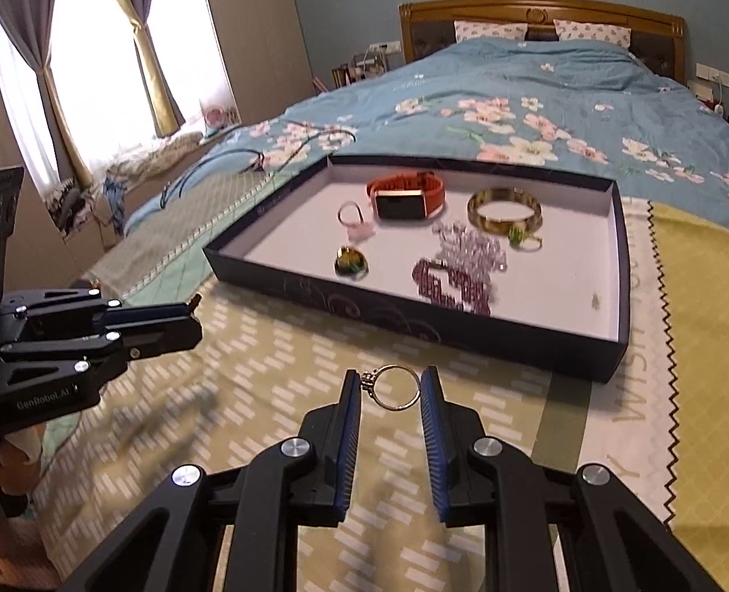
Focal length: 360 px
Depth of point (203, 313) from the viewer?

~10.3 in

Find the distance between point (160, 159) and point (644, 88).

~102.1 in

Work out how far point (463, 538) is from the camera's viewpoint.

~4.6 in

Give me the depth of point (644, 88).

~38.4 in

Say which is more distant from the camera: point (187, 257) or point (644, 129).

point (644, 129)

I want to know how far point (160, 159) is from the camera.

~72.2 in

